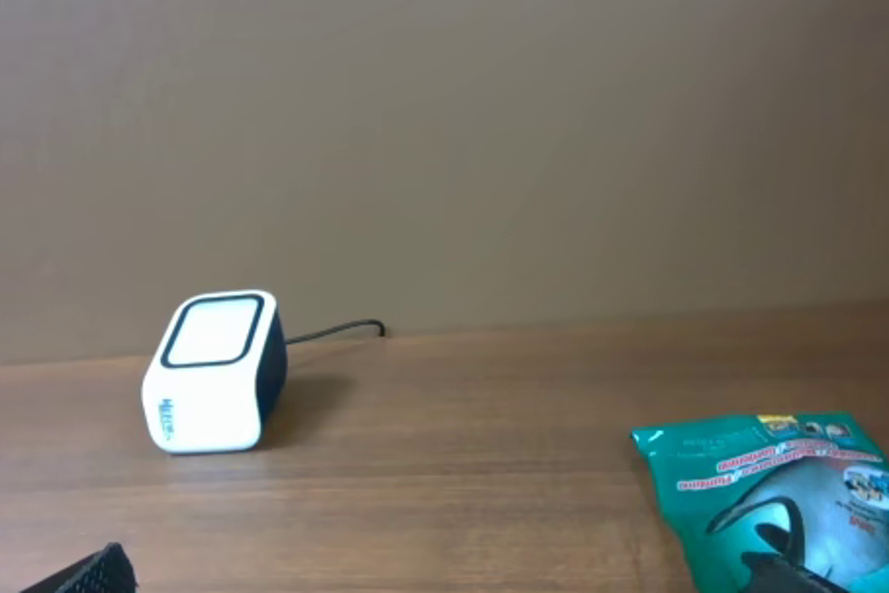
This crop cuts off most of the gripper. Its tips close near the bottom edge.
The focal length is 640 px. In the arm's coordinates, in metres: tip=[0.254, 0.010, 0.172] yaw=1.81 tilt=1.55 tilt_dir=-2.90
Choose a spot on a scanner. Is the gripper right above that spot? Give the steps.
Scanner: at (216, 372)
Going straight down, the gripper lands: below the picture
Gap right in the picture: about -0.181 m
Gap up in the picture: about 0.342 m
Picture right, in the arm's axes = (cos(yaw), sin(yaw)) = (cos(1.81), sin(1.81)) = (-0.237, 0.972)
Picture up, in the arm's axes = (-sin(yaw), cos(yaw)) = (-0.972, -0.237)
Move = gap right * picture right + gap up * picture up = -0.181 * (-0.237, 0.972) + 0.342 * (-0.972, -0.237) = (-0.290, -0.257) m
Target = tip + move = (0.254, 0.010) + (-0.290, -0.257) = (-0.036, -0.247) m
Distance to move = sqrt((-0.290)^2 + (-0.257)^2) = 0.387 m
Lined up (within 0.02 m)? 0.387 >= 0.02, so no
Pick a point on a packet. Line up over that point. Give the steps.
Packet: at (837, 511)
Going straight down, the gripper lands: below the picture
Gap right in the picture: about 0.185 m
Gap up in the picture: about 0.185 m
Picture right, in the arm's axes = (cos(yaw), sin(yaw)) = (cos(1.81), sin(1.81)) = (-0.237, 0.972)
Picture up, in the arm's axes = (-sin(yaw), cos(yaw)) = (-0.972, -0.237)
Move = gap right * picture right + gap up * picture up = 0.185 * (-0.237, 0.972) + 0.185 * (-0.972, -0.237) = (-0.224, 0.136) m
Target = tip + move = (0.254, 0.010) + (-0.224, 0.136) = (0.030, 0.146) m
Distance to move = sqrt((-0.224)^2 + 0.136^2) = 0.262 m
Lined up before the move (within 0.02 m)? 0.262 >= 0.02, so no
